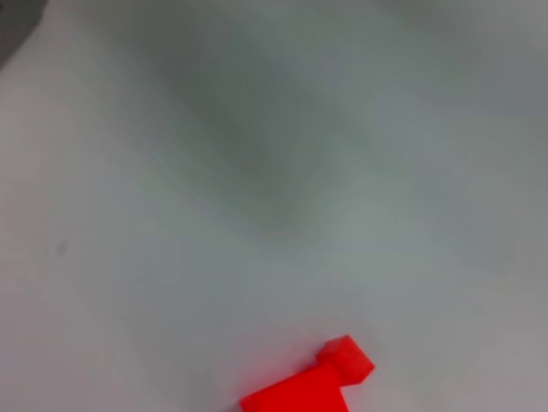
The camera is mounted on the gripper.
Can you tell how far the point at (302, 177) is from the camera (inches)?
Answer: 10.1 in
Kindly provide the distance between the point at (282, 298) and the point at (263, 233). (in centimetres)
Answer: 2.7 cm
